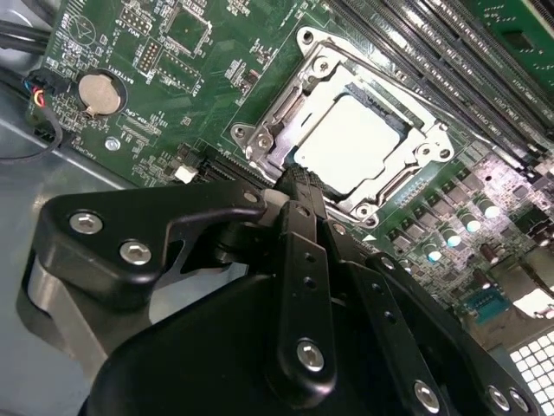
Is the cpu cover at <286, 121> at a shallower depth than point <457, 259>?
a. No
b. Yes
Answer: b
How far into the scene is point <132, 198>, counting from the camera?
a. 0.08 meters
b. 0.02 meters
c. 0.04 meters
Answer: a
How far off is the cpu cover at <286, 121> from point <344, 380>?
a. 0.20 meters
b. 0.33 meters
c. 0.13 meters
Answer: c
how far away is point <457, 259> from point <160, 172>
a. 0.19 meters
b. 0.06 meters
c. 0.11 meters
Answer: a
